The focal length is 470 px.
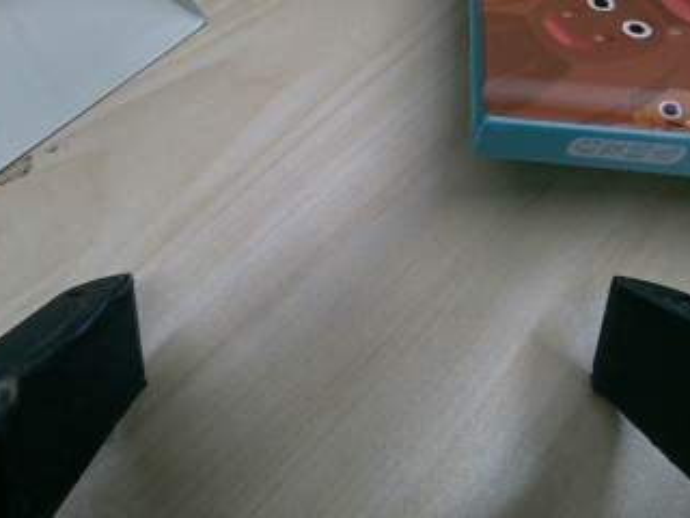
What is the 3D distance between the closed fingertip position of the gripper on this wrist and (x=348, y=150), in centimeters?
3.6

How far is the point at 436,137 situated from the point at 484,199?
2.2 centimetres

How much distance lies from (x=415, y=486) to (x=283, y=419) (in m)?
0.027

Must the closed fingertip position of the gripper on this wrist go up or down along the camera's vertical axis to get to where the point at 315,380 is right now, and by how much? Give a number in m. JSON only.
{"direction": "down", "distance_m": 0.018}

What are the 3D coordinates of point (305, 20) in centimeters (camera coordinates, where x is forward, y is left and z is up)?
(14.5, 1.3, 7.5)

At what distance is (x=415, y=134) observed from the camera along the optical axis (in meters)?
0.125

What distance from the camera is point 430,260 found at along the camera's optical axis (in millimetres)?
108

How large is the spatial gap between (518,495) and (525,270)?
47 mm

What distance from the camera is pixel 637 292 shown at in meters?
0.077

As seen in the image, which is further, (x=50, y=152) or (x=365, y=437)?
(x=50, y=152)

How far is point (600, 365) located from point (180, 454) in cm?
8.1

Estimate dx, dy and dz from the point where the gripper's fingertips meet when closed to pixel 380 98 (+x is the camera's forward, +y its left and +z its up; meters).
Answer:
(0.018, -0.004, 0.051)

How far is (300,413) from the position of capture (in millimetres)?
91

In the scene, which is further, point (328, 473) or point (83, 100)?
point (83, 100)

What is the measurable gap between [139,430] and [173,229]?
0.148 ft

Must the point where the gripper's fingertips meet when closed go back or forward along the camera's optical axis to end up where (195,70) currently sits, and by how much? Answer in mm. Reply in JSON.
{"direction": "forward", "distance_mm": 21}

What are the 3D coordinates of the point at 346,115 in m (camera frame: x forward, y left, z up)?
(0.127, 0.000, 0.039)

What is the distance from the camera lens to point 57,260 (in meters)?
0.104

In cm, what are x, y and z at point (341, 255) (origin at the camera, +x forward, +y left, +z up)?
(10.8, 0.1, 0.1)

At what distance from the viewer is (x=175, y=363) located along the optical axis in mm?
94

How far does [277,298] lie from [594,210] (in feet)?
0.261

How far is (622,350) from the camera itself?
0.263ft

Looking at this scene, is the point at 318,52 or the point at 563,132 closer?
the point at 563,132

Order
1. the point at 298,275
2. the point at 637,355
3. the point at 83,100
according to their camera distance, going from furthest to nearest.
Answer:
the point at 83,100, the point at 298,275, the point at 637,355

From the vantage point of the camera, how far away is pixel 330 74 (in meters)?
0.134

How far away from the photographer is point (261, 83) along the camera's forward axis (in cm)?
13.2

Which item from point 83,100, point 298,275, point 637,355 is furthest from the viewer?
point 83,100
